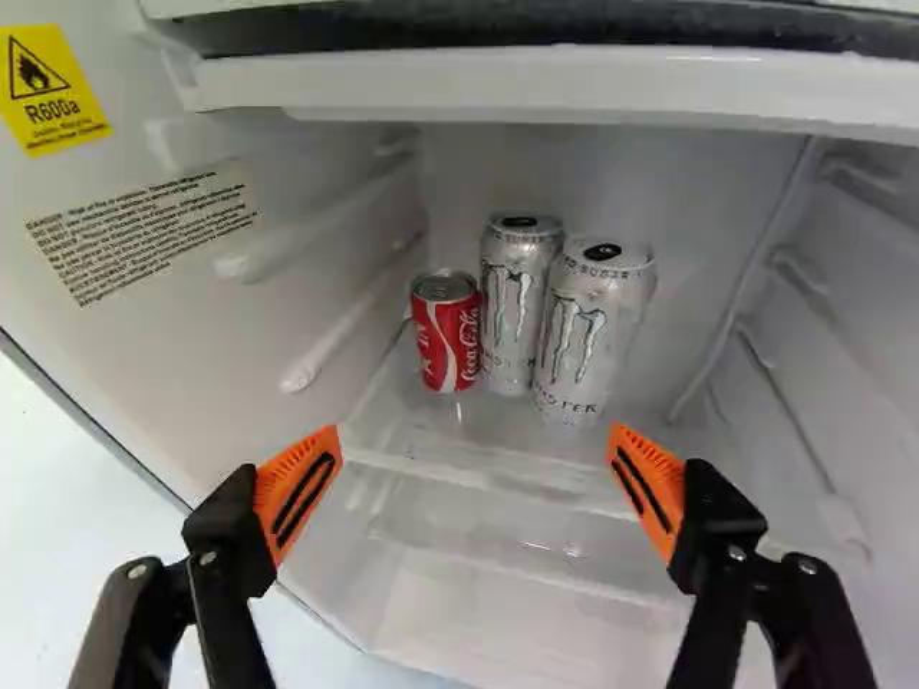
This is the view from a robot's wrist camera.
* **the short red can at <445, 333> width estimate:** 2.0 inches
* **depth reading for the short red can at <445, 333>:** 10.9 inches
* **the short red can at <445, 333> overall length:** 4.2 inches
